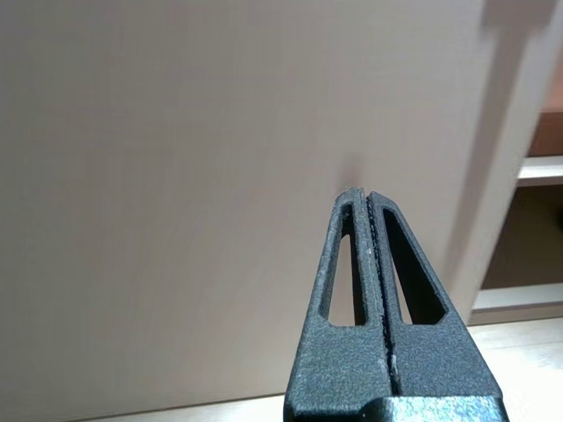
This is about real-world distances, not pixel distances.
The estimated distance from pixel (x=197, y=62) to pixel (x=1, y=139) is 0.221 meters.
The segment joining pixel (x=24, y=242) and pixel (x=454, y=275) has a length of 0.598 meters.
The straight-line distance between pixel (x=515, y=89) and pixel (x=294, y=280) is 0.383 meters.
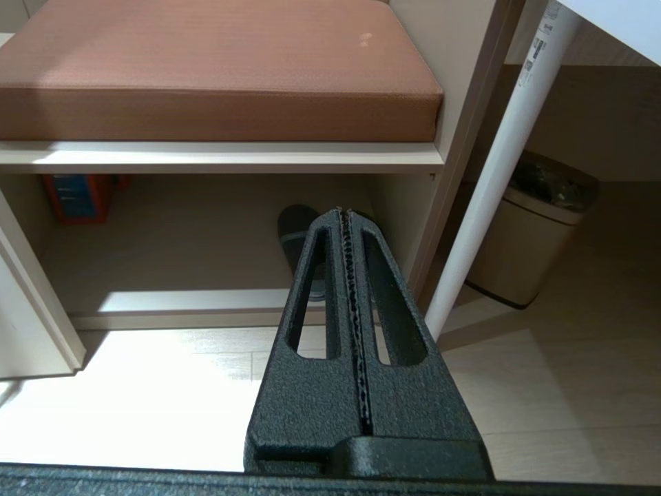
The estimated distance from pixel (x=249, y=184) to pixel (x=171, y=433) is 0.635 meters.
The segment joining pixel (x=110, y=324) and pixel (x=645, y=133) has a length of 1.534 meters.
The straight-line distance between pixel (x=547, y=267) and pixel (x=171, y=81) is 0.795 meters.
